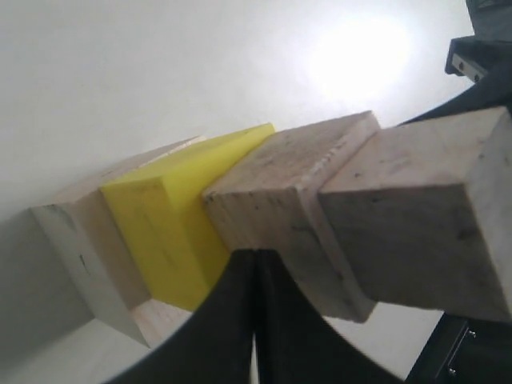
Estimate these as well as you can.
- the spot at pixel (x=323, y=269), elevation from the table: 0.190 m
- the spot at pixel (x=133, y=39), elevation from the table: 0.000 m
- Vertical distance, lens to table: 0.264 m
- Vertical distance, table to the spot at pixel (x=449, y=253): 0.223 m
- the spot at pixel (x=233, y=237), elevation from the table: 0.152 m
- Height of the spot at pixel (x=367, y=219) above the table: 0.206 m
